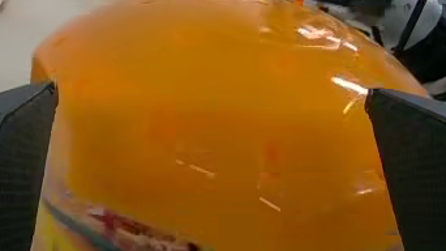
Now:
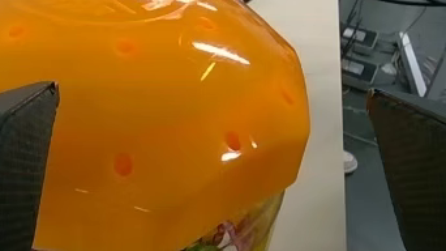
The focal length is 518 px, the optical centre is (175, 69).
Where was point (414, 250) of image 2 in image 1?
on the gripper
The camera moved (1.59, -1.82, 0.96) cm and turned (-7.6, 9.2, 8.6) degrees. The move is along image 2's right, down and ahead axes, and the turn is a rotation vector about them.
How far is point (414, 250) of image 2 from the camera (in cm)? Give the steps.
Same point in image 1: it moves with the camera, so can't triangulate
Depth by eye ≈ 8.4 cm
